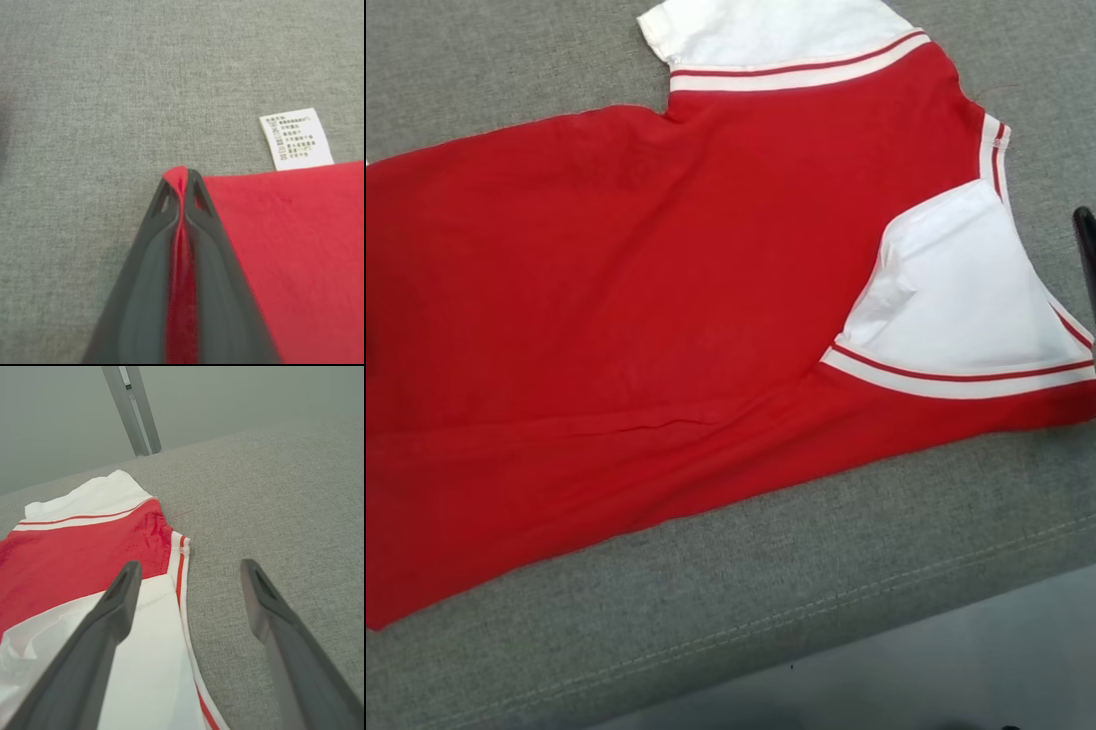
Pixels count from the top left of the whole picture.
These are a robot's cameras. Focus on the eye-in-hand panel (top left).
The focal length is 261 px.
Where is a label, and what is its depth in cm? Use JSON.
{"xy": [296, 139], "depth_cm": 11.5}
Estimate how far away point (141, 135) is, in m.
0.116
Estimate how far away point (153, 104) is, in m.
0.121
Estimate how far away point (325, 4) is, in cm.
14.8
